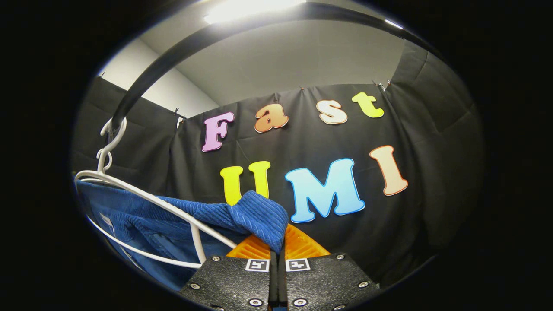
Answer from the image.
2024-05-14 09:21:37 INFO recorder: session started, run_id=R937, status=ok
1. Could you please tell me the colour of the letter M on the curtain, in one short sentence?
The letter M is light blue.
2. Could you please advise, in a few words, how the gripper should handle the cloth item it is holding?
Grip firmly, move slowly, avoid snagging.
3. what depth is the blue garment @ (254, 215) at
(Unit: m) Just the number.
0.12
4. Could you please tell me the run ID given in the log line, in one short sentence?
The run ID is R937.
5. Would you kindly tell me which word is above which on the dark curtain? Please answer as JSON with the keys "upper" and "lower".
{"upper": "Fast", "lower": "UMI"}
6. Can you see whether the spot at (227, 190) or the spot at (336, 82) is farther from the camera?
spot at (336, 82)
